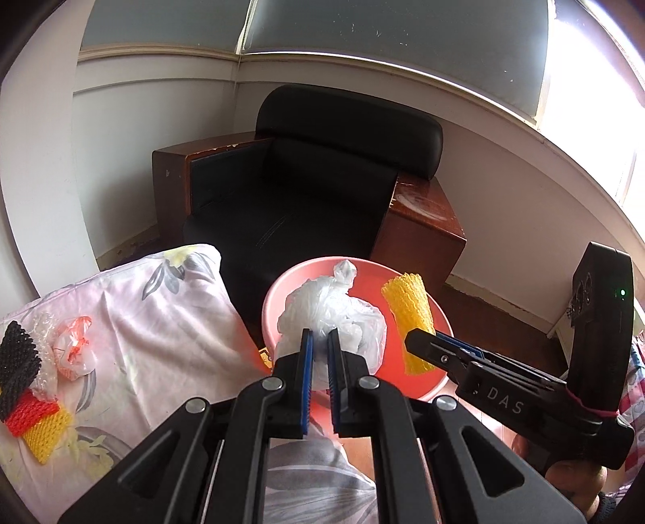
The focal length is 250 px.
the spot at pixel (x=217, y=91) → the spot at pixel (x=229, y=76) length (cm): 10.7
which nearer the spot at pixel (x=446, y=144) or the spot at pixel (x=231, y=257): spot at pixel (x=231, y=257)
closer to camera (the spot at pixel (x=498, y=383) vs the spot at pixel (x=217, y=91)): spot at pixel (x=498, y=383)
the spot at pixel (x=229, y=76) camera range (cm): 97.4
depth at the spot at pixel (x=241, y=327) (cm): 26.1
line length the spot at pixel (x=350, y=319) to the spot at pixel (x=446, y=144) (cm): 112.8
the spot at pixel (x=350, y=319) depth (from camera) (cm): 13.1
